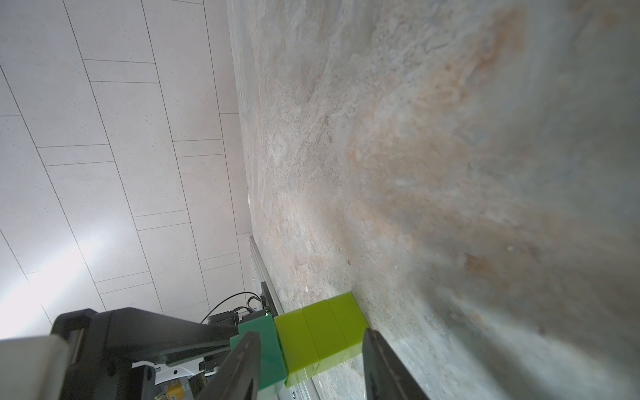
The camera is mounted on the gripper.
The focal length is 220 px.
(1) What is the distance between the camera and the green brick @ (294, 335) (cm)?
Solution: Approximately 13.9cm.
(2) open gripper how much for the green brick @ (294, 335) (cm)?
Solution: Roughly 1.9cm.
